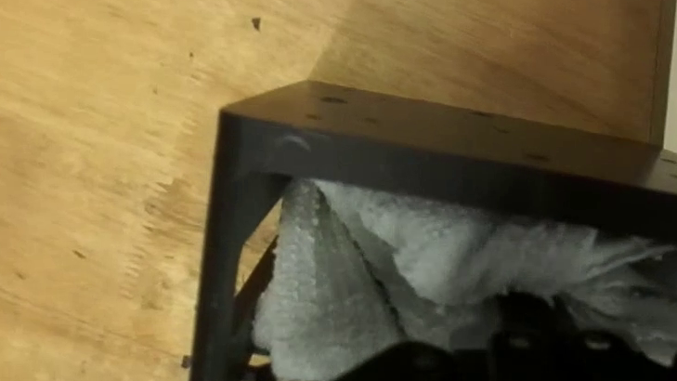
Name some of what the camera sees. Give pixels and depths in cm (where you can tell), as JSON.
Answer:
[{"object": "table", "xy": [30, 113], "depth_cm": 27.8}, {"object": "black box", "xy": [486, 137]}, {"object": "white towel", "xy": [440, 253], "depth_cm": 15.7}]

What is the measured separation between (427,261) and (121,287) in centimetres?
17.3

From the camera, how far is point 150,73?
0.887 ft

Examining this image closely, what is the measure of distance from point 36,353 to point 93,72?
0.403ft

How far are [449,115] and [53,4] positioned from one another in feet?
0.514

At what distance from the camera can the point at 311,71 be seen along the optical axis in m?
0.265

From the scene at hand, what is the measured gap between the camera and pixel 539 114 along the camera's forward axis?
0.852 ft

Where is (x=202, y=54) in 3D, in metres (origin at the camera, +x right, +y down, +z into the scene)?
(-0.051, -0.052, 0.267)

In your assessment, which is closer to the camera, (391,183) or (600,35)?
(391,183)

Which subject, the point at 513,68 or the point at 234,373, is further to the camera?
the point at 513,68

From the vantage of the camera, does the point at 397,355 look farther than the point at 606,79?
No

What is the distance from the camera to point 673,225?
0.130 metres

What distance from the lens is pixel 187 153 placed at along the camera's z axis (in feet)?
0.904

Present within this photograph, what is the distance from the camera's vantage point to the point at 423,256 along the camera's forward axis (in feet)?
0.522

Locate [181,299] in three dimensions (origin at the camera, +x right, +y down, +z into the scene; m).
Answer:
(-0.065, 0.046, 0.289)

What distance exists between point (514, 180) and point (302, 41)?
151mm

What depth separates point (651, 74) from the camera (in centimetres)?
25.3

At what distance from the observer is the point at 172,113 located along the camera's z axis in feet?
0.895
